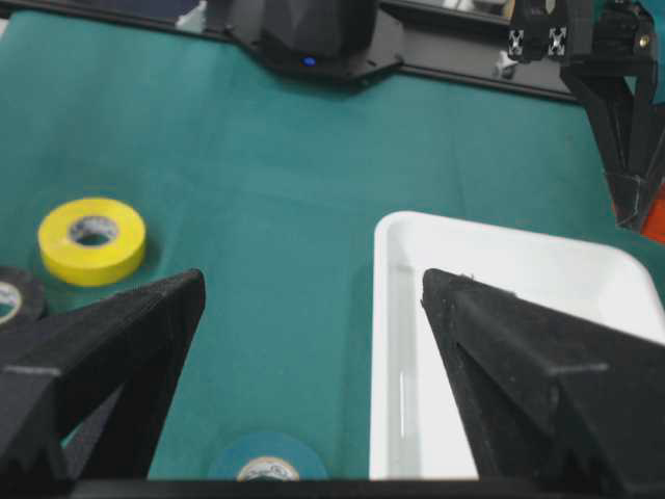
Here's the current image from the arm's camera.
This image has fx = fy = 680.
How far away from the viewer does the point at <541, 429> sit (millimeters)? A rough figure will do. Around 92 mm.
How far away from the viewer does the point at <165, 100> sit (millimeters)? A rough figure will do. Around 627 mm.
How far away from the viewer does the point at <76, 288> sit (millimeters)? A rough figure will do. Around 464 mm.
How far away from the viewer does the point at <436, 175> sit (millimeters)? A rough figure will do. Around 622 mm.
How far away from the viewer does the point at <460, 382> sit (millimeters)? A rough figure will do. Around 132 mm.
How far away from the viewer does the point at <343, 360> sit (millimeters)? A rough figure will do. Around 459 mm.
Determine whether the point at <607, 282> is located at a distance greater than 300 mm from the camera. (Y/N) Y
